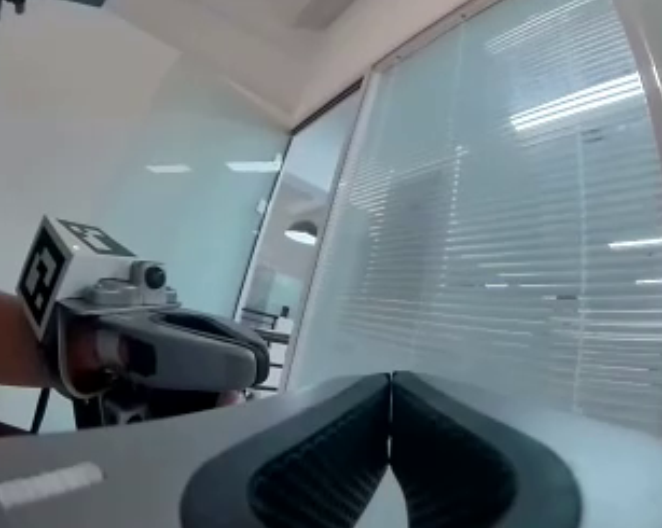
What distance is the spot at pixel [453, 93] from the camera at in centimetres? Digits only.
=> 83.2
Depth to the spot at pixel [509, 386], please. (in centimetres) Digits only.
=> 51.3
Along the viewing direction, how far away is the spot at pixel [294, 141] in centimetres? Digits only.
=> 204.3
